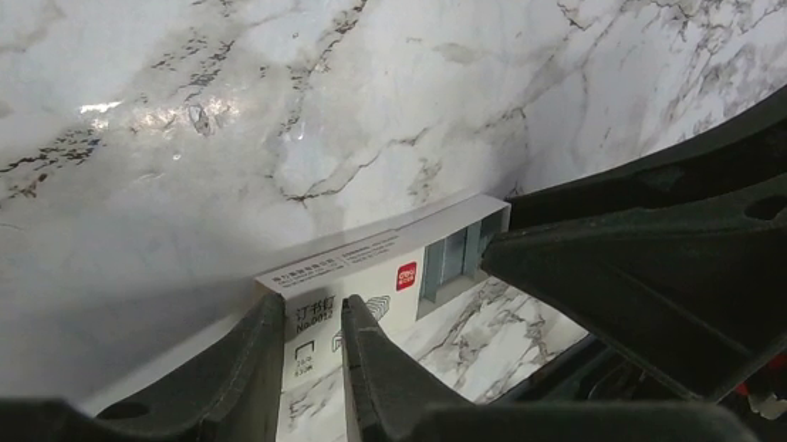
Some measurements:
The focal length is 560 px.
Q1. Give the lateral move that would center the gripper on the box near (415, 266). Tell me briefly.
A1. Close to 0.031 meters right.

